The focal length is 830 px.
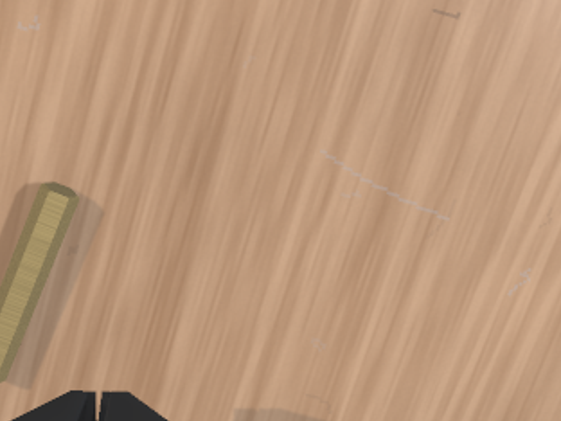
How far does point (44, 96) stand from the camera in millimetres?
167

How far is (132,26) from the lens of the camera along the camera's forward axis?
0.542 ft

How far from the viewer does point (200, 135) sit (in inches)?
6.87

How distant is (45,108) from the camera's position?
0.551ft

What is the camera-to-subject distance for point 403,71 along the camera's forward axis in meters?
0.176

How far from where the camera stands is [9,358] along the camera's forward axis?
0.178 meters

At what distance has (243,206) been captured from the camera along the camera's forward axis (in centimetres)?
18.1

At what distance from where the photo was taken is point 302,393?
197 millimetres
